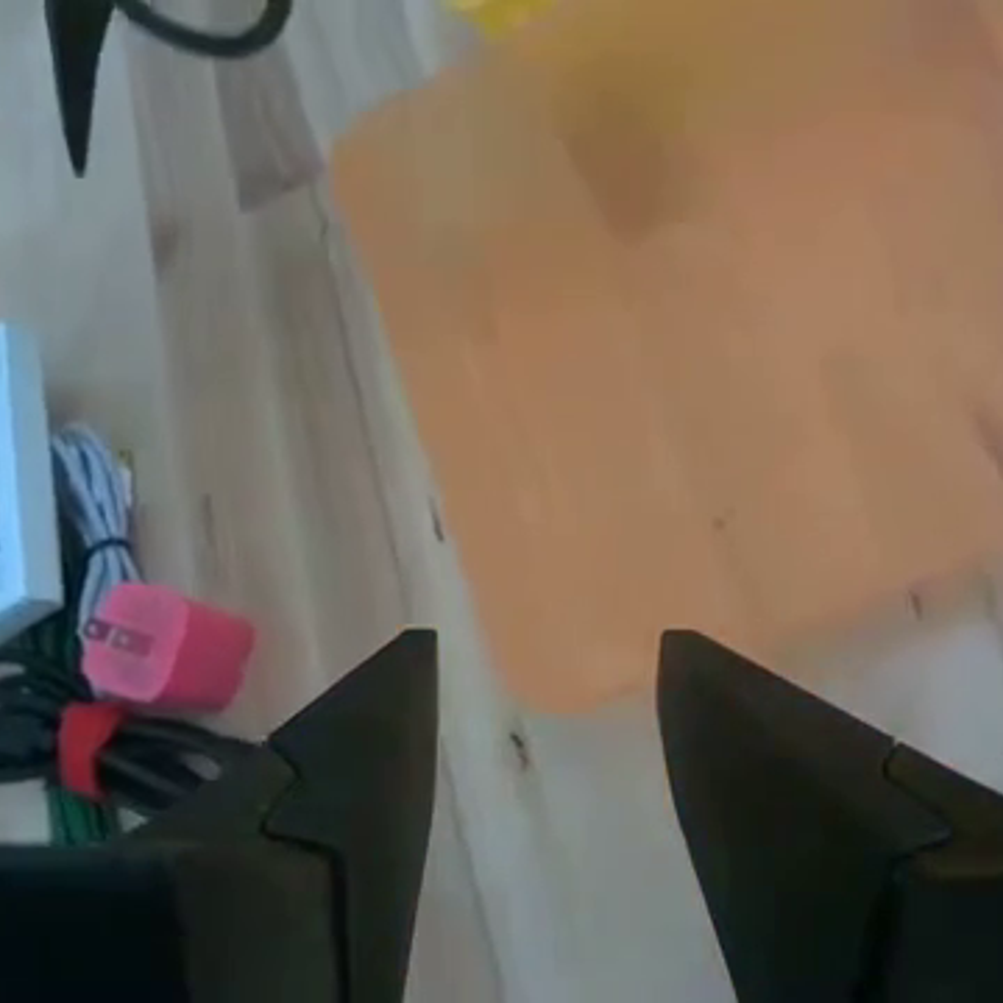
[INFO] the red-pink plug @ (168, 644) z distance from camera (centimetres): 27.6
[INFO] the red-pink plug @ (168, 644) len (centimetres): 5.0
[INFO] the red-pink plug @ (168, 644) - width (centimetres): 3.3
